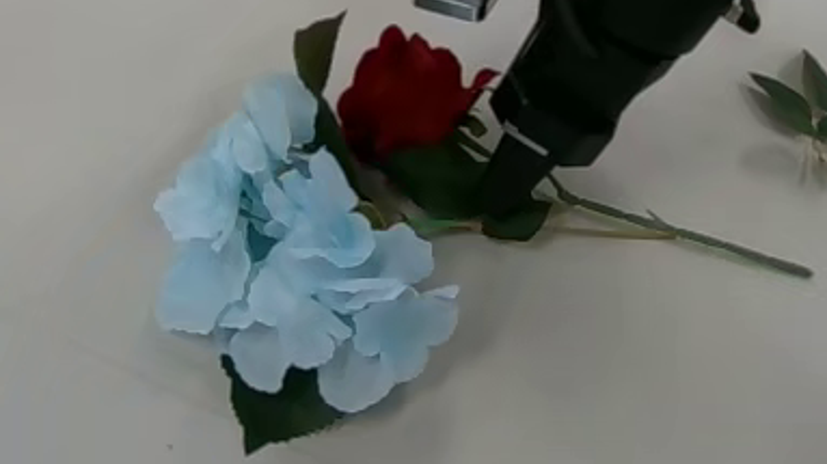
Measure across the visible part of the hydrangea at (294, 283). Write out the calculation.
Actual span ≈ 14.3 cm
Edges: (195, 155), (382, 398)
Apparent span = √((382 − 195)² + (398 − 155)²) = 307 px
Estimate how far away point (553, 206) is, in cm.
51.8
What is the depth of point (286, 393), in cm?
38.3
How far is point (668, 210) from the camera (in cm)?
54.4
